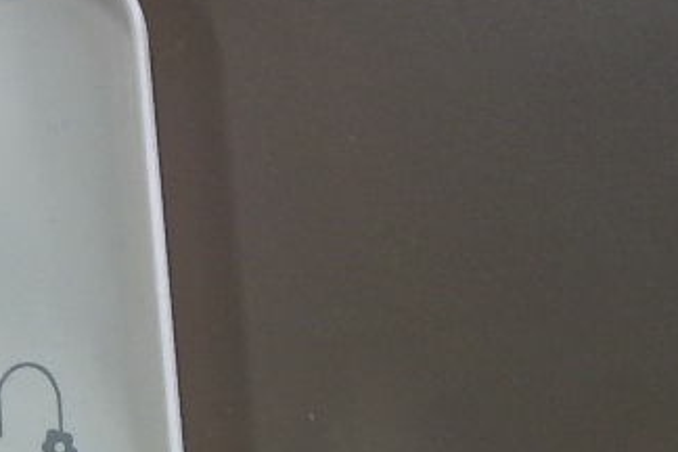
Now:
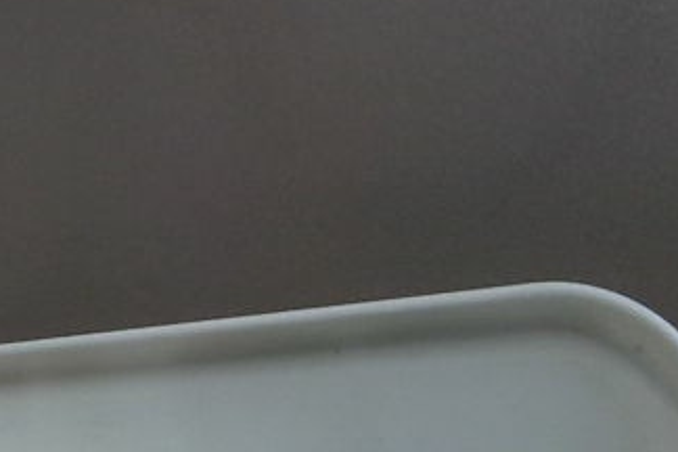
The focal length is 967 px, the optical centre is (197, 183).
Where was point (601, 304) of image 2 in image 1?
out of view
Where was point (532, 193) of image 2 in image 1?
out of view
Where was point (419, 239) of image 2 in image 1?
out of view
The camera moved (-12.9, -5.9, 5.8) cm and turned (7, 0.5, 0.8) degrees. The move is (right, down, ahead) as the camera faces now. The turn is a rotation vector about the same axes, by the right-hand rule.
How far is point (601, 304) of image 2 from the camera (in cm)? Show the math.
Match in image 1: out of view, so can't triangulate
Depth by eye ≈ 21.8 cm
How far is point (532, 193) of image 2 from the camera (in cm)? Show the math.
Match in image 1: out of view, so can't triangulate
Depth by eye ≈ 23.8 cm
